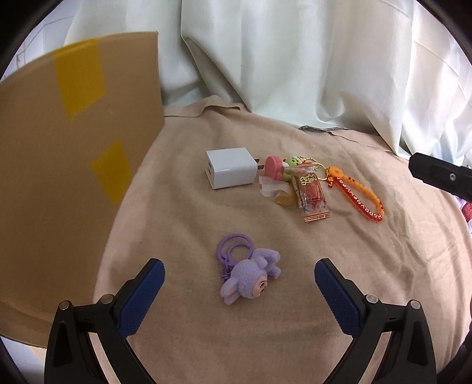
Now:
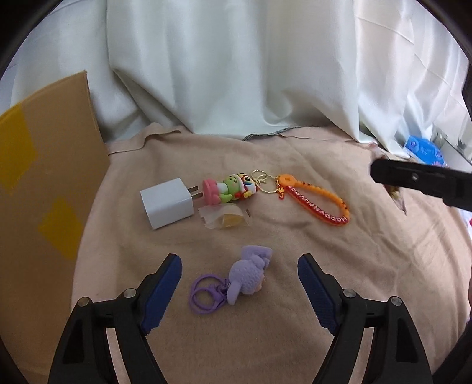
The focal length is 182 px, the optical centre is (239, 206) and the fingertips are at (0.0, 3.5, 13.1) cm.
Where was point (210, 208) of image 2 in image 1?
[270, 181]
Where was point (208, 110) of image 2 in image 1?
[269, 94]
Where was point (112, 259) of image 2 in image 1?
[162, 211]
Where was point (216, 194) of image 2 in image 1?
[280, 171]
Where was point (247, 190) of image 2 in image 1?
[307, 172]
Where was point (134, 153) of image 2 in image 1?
[189, 119]
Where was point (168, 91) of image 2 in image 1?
[235, 68]
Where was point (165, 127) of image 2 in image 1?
[226, 101]
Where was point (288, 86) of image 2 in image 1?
[345, 89]
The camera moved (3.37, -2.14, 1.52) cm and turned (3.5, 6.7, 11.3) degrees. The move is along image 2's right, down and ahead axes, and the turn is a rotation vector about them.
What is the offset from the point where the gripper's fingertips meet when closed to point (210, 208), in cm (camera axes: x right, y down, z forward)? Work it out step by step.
In image 1: (270, 181)
Lens distortion: small
Without the rotation = (270, 181) rotated by (-3.5, -6.7, -11.3) degrees = (244, 189)
Parallax in x = 244 - 210 = 34 px
Pixels from centre = 244 - 239 = 5 px
Depth = (focal length · move right - pixels from centre · move ahead) / parallax = (182 · 3.37 - 5 · 1.52) / 34 = (613.34 - 7.6) / 34 = 605.74 / 34 = 17.8 cm
Right of the camera = (x - centre x) · depth / focal length = (210 - 239) · 17.8 / 182 = -2.8 cm
Down from the camera = (y - centre y) · depth / focal length = (208 - 206) · 17.8 / 182 = 0.2 cm
Offset = (right, down, depth) - fingertips = (-2.8, 0.2, 17.8) - (0.0, 3.5, 13.1) = (-2.8, -3.3, 4.7) cm
Would the fingertips close on that exact spot? no
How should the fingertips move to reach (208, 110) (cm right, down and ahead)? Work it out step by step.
In image 1: (269, 94)
Lens distortion: too large to triangulate
Depth ≈ 27.2 cm
Right of the camera ≈ -5.2 cm
Down from the camera ≈ -16.2 cm
Offset = (right, down, depth) - fingertips = (-5.2, -16.2, 27.2) - (0.0, 3.5, 13.1) = (-5.2, -19.7, 14.1) cm
Would the fingertips close on that exact spot? no
